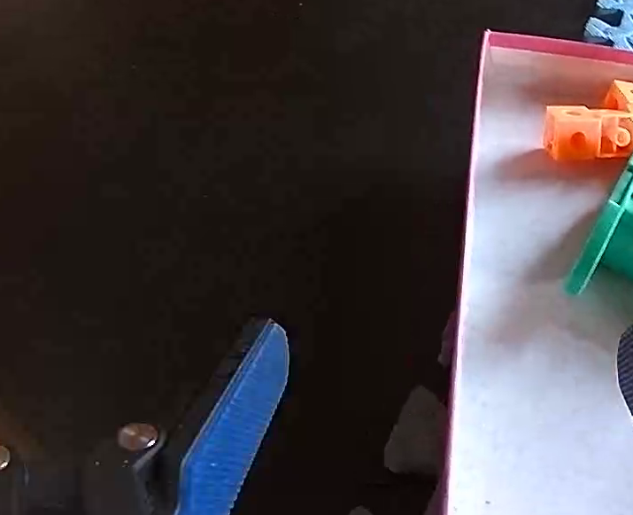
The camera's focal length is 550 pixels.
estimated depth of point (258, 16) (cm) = 36
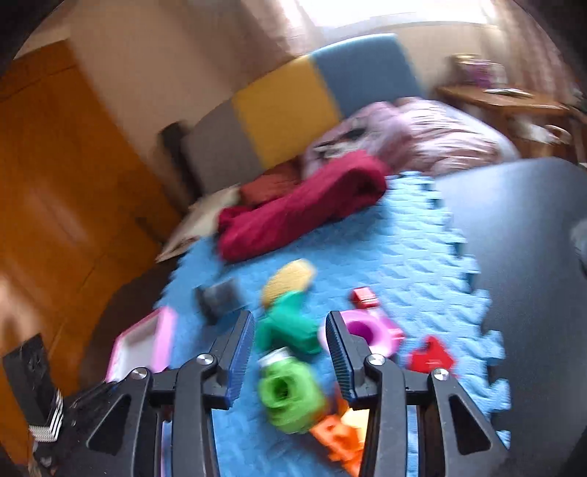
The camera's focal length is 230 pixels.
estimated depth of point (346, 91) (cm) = 66
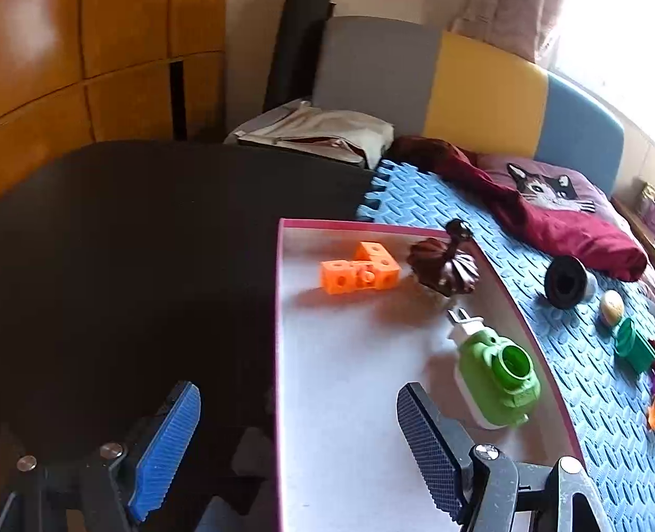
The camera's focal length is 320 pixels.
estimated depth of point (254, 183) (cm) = 41
